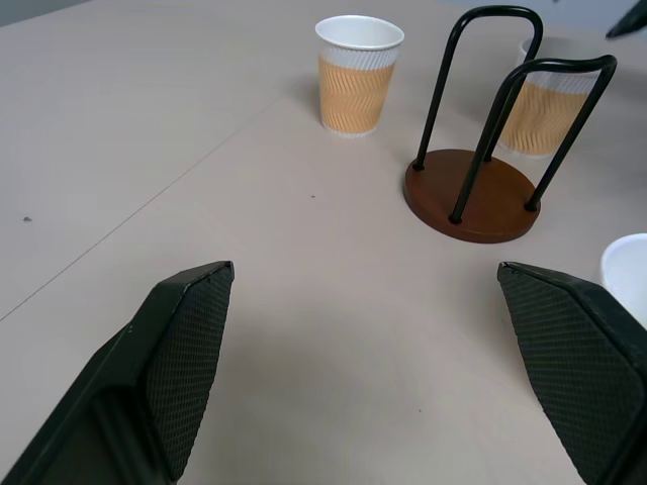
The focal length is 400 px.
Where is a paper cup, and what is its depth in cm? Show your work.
Position in the image: (358, 55)
Opposite edges: (319, 76), (390, 76)
Apparent size = 390 - 319 = 71 px
Real size ≈ 6.0 cm
Distance from the camera = focal length · real size / apparent size = 400 · 6.0 / 71 = 33.8 cm
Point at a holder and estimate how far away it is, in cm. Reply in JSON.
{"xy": [501, 212], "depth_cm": 29.0}
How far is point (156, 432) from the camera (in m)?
0.063
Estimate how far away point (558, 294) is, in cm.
7.8
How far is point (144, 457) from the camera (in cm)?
6.3
